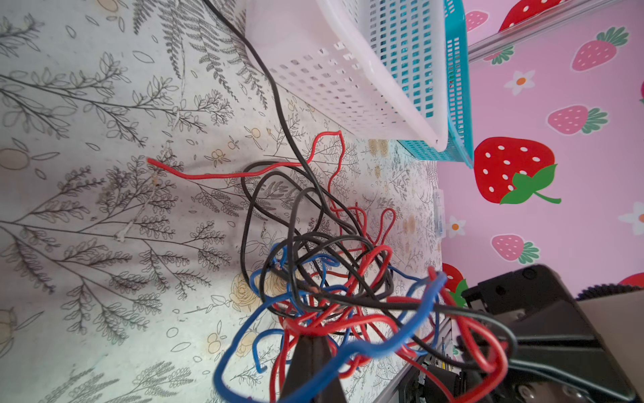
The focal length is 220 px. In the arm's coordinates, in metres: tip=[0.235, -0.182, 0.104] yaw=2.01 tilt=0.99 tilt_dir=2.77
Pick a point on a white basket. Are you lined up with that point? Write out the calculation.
White basket: at (307, 37)
Going straight down, the gripper lands at: (207, 304)
Offset right in the picture: about 0.013 m
Offset up in the picture: about 0.154 m
Picture right, in the arm's axes = (cos(yaw), sin(yaw)) = (cos(2.01), sin(2.01)) = (-0.425, 0.905)
Picture up, in the arm's axes = (-sin(yaw), cos(yaw)) = (-0.905, -0.425)
Move = offset right * picture right + offset up * picture up = 0.013 * (-0.425, 0.905) + 0.154 * (-0.905, -0.425) = (-0.145, -0.054) m
Goal = tip + move = (0.235, -0.182) + (-0.145, -0.054) = (0.090, -0.236) m
Length of the move = sqrt((-0.145)^2 + (-0.054)^2) = 0.155 m
Lined up (within 0.02 m)? 0.155 >= 0.02, so no
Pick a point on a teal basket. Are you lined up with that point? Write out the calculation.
Teal basket: at (459, 151)
Going straight down, the gripper lands at: (207, 304)
Offset right in the picture: about 0.353 m
Offset up in the picture: about 0.181 m
Picture right, in the arm's axes = (cos(yaw), sin(yaw)) = (cos(2.01), sin(2.01)) = (-0.425, 0.905)
Picture up, in the arm's axes = (-sin(yaw), cos(yaw)) = (-0.905, -0.425)
Move = offset right * picture right + offset up * picture up = 0.353 * (-0.425, 0.905) + 0.181 * (-0.905, -0.425) = (-0.314, 0.243) m
Goal = tip + move = (0.235, -0.182) + (-0.314, 0.243) = (-0.079, 0.061) m
Length of the move = sqrt((-0.314)^2 + 0.243^2) = 0.397 m
Lined up (within 0.02 m)? 0.397 >= 0.02, so no
